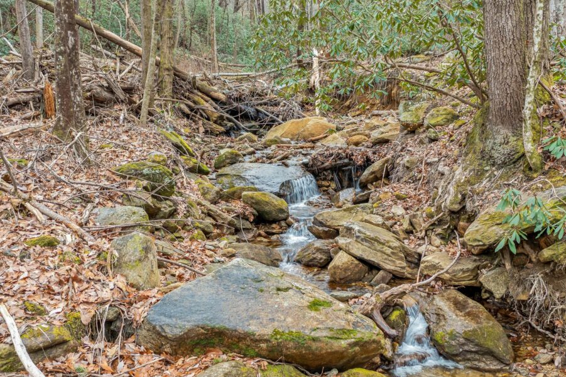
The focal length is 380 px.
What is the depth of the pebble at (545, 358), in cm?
563.7
